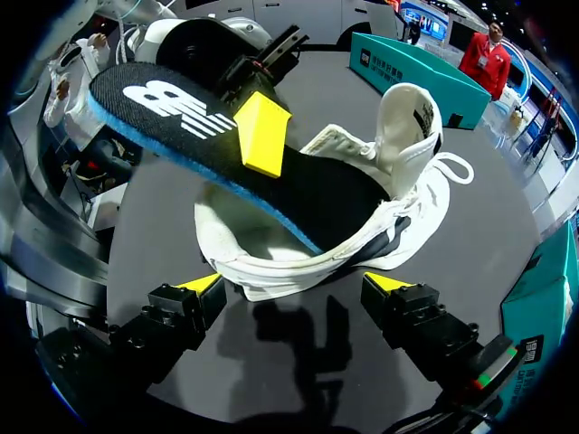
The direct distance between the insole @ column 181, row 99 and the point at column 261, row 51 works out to 10.1 cm.
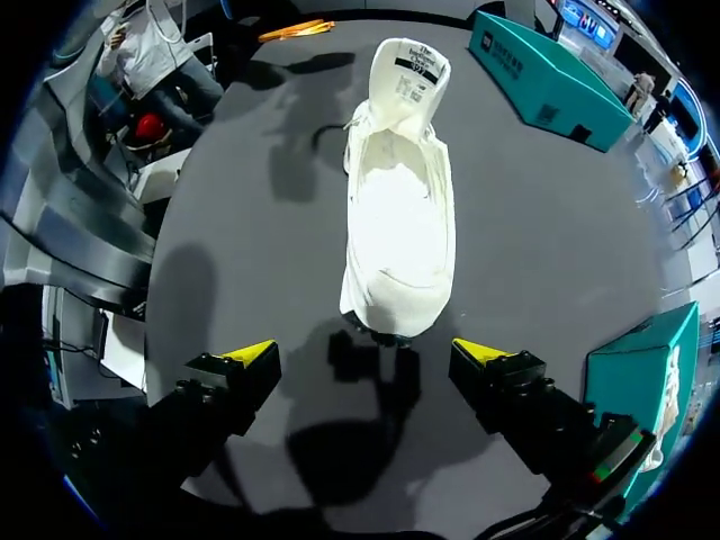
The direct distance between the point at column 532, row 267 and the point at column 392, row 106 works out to 23.4 cm.
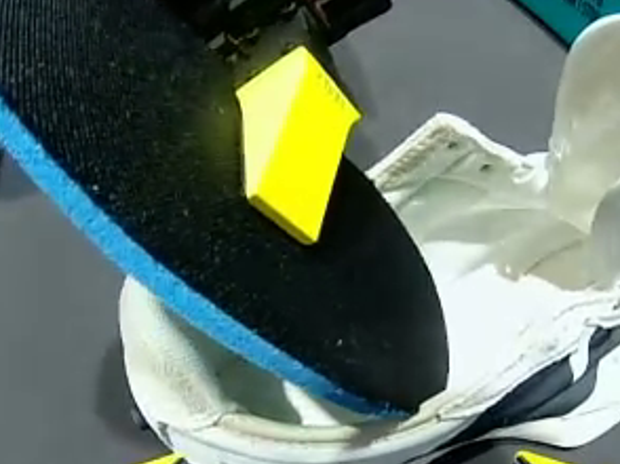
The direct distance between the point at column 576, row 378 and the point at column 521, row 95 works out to 28.2 cm.
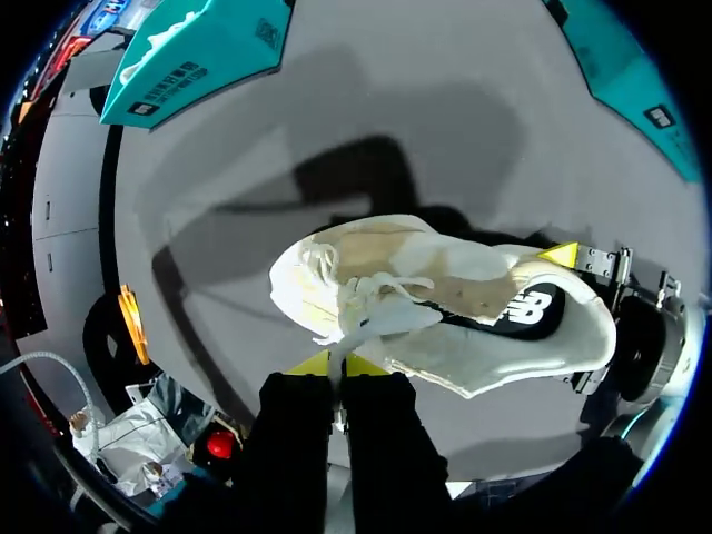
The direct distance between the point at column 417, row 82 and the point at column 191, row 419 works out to 161.6 cm.
